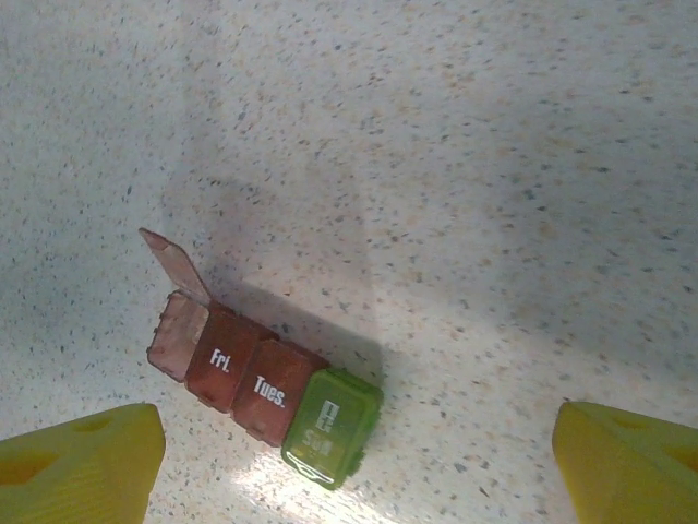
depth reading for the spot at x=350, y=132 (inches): 8
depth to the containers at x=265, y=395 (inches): 7
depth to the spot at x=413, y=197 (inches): 8
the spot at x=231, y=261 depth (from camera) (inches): 9
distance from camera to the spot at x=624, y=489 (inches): 3
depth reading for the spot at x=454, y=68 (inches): 8
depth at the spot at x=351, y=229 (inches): 8
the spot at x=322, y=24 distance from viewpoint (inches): 9
